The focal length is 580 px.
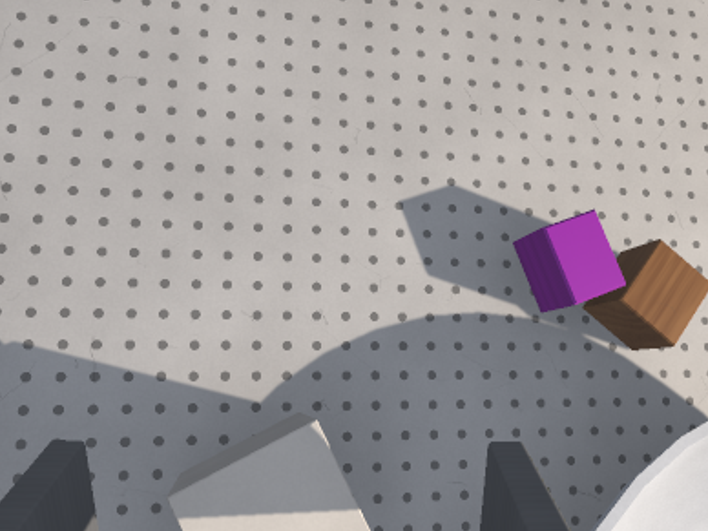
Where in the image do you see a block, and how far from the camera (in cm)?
(568,261), 17.2 cm

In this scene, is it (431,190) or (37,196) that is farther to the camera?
(431,190)

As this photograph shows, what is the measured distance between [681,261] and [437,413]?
88 millimetres

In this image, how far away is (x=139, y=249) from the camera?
0.547 feet

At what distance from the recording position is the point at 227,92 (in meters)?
0.18

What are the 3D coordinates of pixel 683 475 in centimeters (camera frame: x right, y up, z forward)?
(9.5, -6.1, 16.7)

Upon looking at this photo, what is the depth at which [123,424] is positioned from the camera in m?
0.16

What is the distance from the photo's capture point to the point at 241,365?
0.17 metres

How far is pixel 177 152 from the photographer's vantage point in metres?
0.17

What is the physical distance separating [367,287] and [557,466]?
0.08 metres

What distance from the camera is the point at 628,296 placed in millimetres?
175

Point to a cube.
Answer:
(274, 528)

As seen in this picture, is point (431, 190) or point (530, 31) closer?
point (431, 190)

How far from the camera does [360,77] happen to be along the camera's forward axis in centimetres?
19.3

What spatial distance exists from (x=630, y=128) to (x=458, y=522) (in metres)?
0.15

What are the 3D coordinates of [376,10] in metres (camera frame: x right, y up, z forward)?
(0.008, 0.086, 0.199)

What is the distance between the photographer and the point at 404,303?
180 millimetres

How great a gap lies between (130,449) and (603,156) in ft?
0.59
